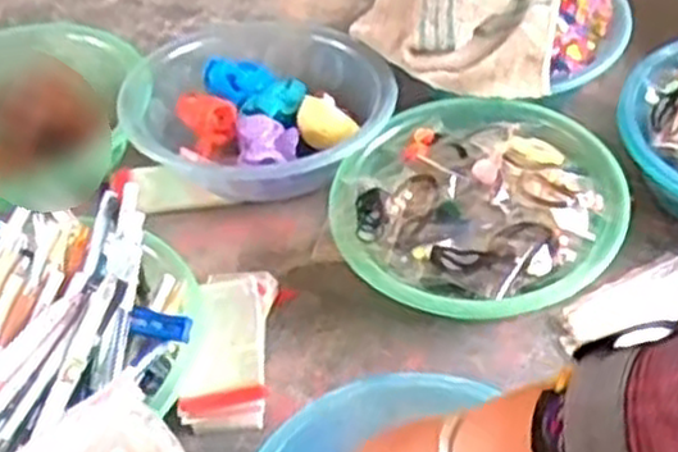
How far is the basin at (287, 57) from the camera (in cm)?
84.9
